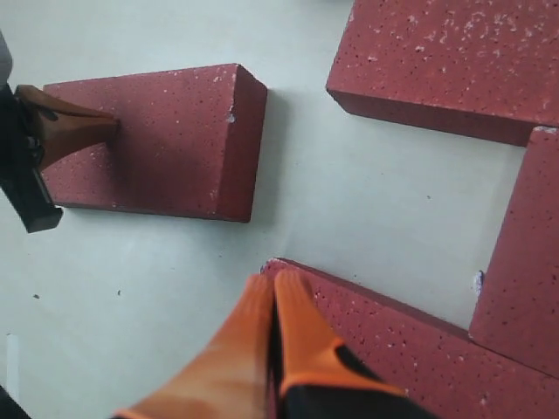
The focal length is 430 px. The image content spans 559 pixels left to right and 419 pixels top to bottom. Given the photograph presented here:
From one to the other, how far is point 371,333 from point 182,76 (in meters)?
0.235

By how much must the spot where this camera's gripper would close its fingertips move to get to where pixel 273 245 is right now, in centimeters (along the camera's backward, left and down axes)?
(-21.9, 0.3, 1.1)

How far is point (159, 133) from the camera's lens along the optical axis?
0.343 metres

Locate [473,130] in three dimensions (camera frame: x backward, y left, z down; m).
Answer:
(-0.271, -0.122, -0.038)

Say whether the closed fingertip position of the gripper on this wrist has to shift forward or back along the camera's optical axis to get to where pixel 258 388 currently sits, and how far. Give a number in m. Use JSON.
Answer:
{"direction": "back", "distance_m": 0.054}

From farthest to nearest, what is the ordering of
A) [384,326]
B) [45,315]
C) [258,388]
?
[45,315] → [384,326] → [258,388]

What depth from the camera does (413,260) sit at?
0.288 m

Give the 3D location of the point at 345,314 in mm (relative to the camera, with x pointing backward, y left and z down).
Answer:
(-254, -40, 73)

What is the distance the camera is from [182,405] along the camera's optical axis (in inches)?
2.38

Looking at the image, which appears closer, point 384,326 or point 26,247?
point 384,326

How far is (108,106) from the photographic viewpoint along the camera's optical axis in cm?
37.6

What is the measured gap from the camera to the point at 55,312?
0.442 m

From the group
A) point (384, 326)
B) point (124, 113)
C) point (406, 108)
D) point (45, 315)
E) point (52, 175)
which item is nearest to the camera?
point (384, 326)

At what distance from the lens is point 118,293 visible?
1.333 ft

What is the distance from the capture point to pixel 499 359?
0.214m

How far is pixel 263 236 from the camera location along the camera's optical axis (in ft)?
1.129

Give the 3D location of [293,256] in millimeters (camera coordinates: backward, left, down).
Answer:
(-329, -12, 50)

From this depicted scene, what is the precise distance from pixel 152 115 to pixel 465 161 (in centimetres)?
23.8

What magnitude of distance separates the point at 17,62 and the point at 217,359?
0.626m

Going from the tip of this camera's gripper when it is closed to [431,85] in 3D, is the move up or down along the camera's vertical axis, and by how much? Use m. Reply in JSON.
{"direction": "up", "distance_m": 0.095}

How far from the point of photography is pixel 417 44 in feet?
0.880

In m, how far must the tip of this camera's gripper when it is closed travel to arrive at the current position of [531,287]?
0.158

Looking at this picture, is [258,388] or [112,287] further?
[112,287]

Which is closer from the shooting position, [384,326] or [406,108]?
[384,326]

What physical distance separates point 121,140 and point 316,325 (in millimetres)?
314

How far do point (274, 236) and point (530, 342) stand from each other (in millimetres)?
184

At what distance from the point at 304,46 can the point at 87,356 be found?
346mm
